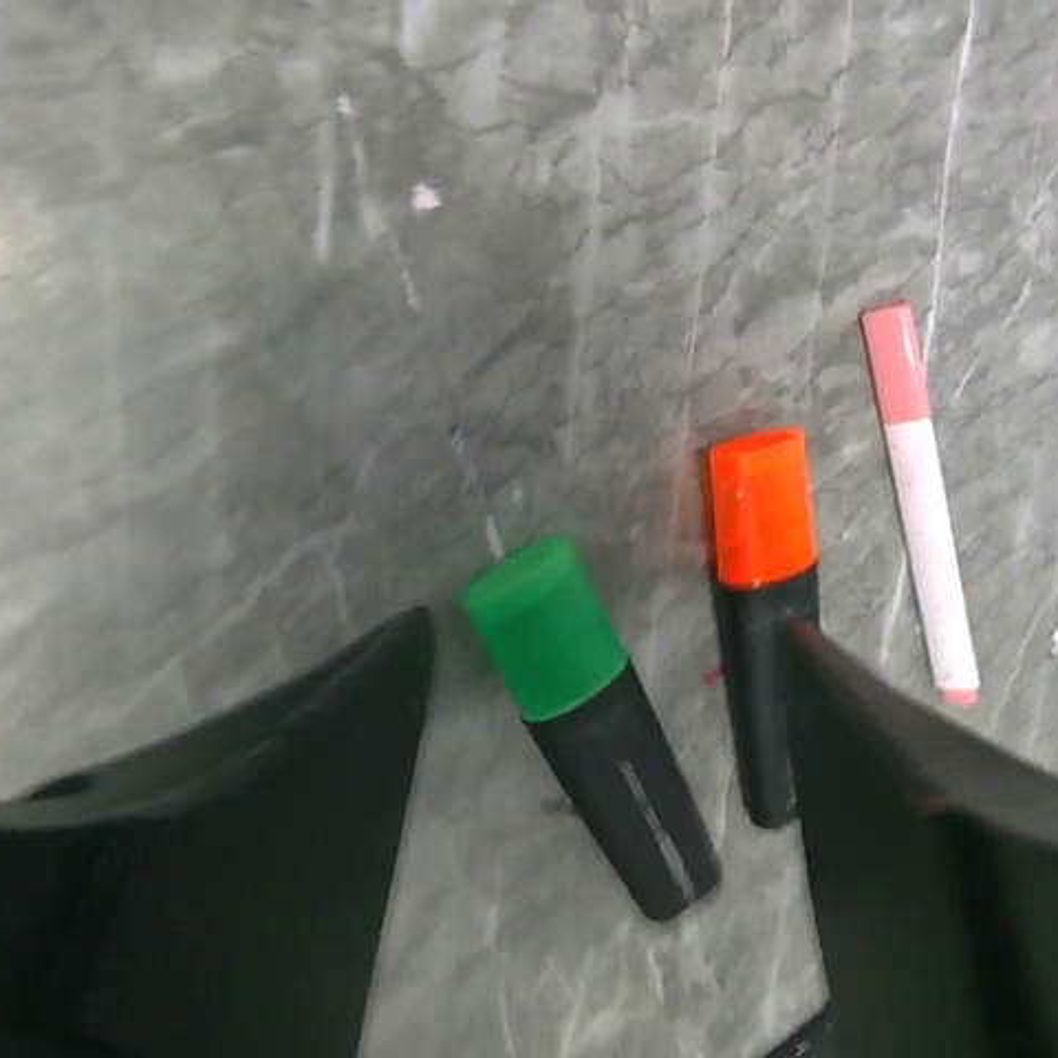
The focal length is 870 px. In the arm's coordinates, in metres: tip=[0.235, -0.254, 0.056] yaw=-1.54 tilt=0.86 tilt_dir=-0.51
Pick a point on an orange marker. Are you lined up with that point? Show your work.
Orange marker: at (761, 706)
Going straight down, the gripper lands at: (536, 598)
Gap right in the picture ≈ 0.062 m
Gap up in the picture ≈ -0.036 m
Picture right, in the arm's axes = (cos(yaw), sin(yaw)) = (cos(-1.54), sin(-1.54)) = (0.031, -1.000)
Picture up, in the arm's axes = (-sin(yaw), cos(yaw)) = (1.000, 0.031)
Move = gap right × picture right + gap up × picture up = 0.062 × (0.031, -1.000) + (-0.036) × (1.000, 0.031) = (-0.034, -0.063) m
Goal = tip + move = (0.235, -0.254) + (-0.034, -0.063) = (0.201, -0.317) m
Length of the move = √((-0.034)² + (-0.063)²) = 0.072 m
Lined up (within 0.02 m)? 0.072 ≥ 0.02, so no
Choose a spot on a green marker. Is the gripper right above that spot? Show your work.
Green marker: at (629, 794)
Going straight down, the gripper lands at: (536, 598)
Gap right in the picture ≈ 0.022 m
Gap up in the picture ≈ -0.050 m
Picture right, in the arm's axes = (cos(yaw), sin(yaw)) = (cos(-1.54), sin(-1.54)) = (0.031, -1.000)
Picture up, in the arm's axes = (-sin(yaw), cos(yaw)) = (1.000, 0.031)
Move = gap right × picture right + gap up × picture up = 0.022 × (0.031, -1.000) + (-0.050) × (1.000, 0.031) = (-0.049, -0.024) m
Goal = tip + move = (0.235, -0.254) + (-0.049, -0.024) = (0.186, -0.278) m
Length of the move = √((-0.049)² + (-0.024)²) = 0.055 m
Lined up (within 0.02 m)? 0.055 ≥ 0.02, so no
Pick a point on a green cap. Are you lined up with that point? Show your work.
Green cap: at (541, 631)
Going straight down, the gripper lands at: (536, 598)
Gap right in the picture ≈ 0.001 m
Gap up in the picture ≈ -0.007 m
Picture right, in the arm's axes = (cos(yaw), sin(yaw)) = (cos(-1.54), sin(-1.54)) = (0.031, -1.000)
Picture up, in the arm's axes = (-sin(yaw), cos(yaw)) = (1.000, 0.031)
Move = gap right × picture right + gap up × picture up = 0.001 × (0.031, -1.000) + (-0.007) × (1.000, 0.031) = (-0.007, -0.001) m
Goal = tip + move = (0.235, -0.254) + (-0.007, -0.001) = (0.228, -0.255) m
Length of the move = √((-0.007)² + (-0.001)²) = 0.007 m
Lined up (within 0.02 m)? 0.007 < 0.02, so yes
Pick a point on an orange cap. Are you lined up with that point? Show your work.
Orange cap: at (761, 508)
Going straight down, the gripper lands at: (536, 598)
Gap right in the picture ≈ 0.055 m
Gap up in the picture ≈ 0.014 m
Picture right, in the arm's axes = (cos(yaw), sin(yaw)) = (cos(-1.54), sin(-1.54)) = (0.031, -1.000)
Picture up, in the arm's axes = (-sin(yaw), cos(yaw)) = (1.000, 0.031)
Move = gap right × picture right + gap up × picture up = 0.055 × (0.031, -1.000) + 0.014 × (1.000, 0.031) = (0.016, -0.055) m
Goal = tip + move = (0.235, -0.254) + (0.016, -0.055) = (0.251, -0.309) m
Length of the move = √(0.016² + (-0.055)²) = 0.057 m
Lined up (within 0.02 m)? 0.057 ≥ 0.02, so no
